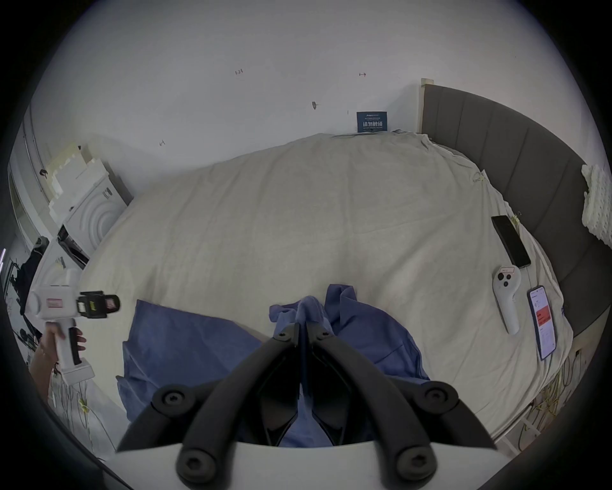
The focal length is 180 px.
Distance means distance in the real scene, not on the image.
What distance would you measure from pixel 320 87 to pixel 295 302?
0.97m

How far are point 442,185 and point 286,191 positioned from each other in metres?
0.46

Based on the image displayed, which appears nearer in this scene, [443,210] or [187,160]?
[443,210]

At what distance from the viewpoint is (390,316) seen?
23.2 cm

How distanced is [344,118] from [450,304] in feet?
3.18

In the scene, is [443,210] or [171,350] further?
[443,210]

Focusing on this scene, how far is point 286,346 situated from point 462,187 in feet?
1.95

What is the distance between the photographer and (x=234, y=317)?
0.29m

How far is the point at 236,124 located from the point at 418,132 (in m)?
1.03

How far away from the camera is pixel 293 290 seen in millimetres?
309

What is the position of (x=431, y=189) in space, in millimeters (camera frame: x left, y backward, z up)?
(-337, -401, 151)

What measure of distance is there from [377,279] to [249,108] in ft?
3.28

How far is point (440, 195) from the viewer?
1.241 feet

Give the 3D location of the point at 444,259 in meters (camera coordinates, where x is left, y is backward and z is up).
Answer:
(-0.262, -0.279, -0.027)

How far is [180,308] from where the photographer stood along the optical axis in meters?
0.31

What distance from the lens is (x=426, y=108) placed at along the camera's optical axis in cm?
60.3

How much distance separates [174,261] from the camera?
406 mm

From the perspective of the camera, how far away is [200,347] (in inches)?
9.97

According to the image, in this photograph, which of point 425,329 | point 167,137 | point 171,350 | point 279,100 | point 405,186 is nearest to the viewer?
point 425,329

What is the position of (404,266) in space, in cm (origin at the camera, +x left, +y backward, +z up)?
(-17.4, -29.1, -3.7)

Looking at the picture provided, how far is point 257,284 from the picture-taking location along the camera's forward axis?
1.076 ft

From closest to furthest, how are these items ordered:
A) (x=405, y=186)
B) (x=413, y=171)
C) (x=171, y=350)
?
(x=171, y=350), (x=405, y=186), (x=413, y=171)

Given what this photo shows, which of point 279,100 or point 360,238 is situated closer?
point 360,238
